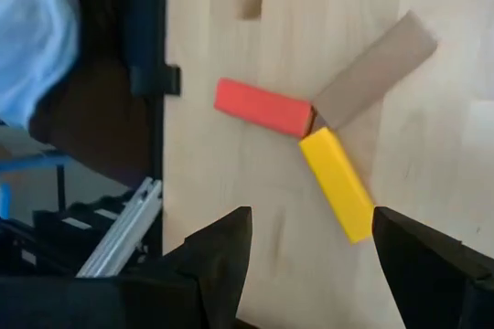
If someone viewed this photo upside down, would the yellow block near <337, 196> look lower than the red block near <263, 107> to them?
no
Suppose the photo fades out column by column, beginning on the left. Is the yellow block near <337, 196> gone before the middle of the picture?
no
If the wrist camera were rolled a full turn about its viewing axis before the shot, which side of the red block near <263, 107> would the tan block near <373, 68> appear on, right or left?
right
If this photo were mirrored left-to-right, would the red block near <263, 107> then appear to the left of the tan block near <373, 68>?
no
